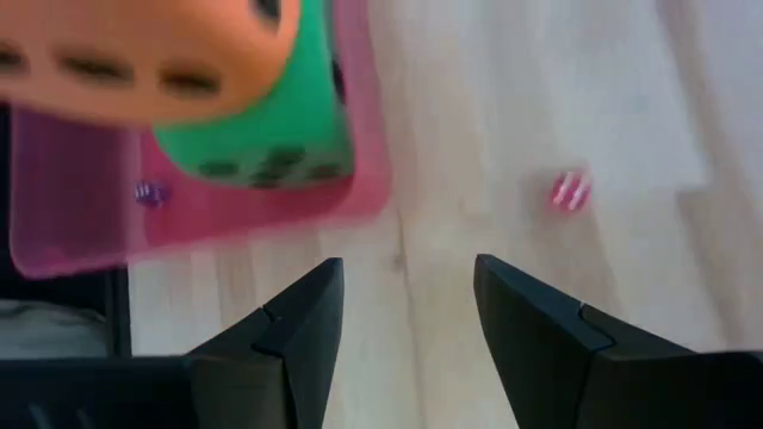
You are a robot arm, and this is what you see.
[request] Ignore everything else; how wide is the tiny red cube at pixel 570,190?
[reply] 1.6 centimetres
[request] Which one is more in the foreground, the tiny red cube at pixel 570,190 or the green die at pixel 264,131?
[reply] the green die
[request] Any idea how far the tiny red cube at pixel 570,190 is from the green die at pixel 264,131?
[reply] 13.1 centimetres
